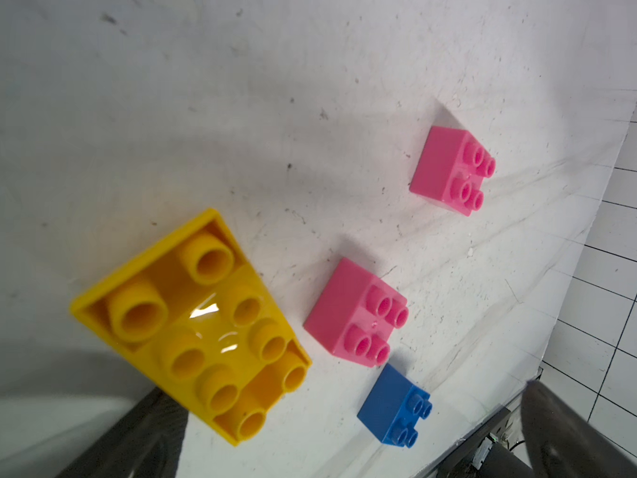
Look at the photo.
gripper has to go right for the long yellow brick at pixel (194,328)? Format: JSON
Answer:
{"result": false}
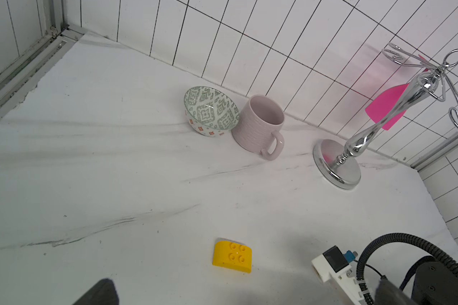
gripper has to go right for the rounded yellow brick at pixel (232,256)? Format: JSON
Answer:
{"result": false}
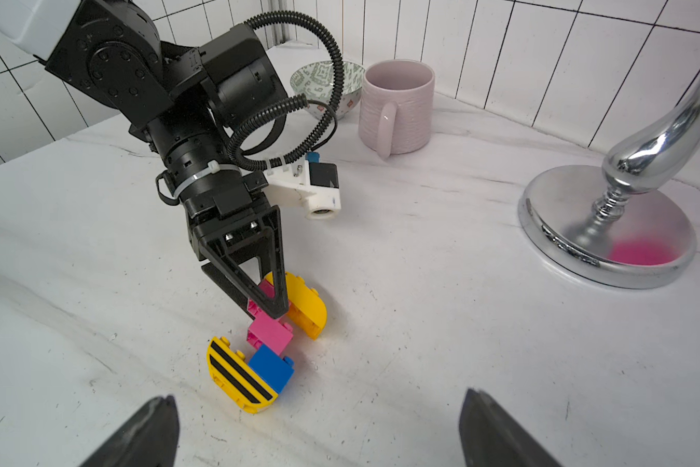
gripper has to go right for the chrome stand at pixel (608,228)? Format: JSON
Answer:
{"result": true}
